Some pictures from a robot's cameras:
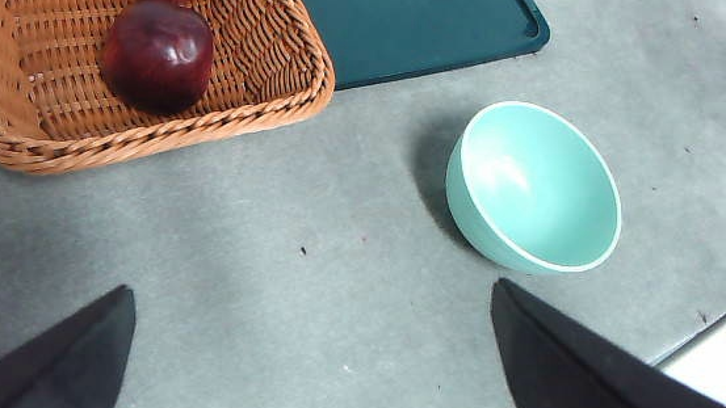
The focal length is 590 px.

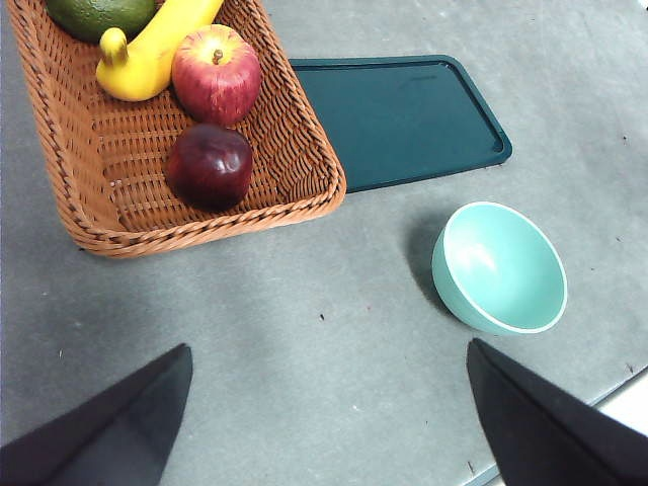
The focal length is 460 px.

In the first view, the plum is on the left.
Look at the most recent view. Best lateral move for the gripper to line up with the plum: left.
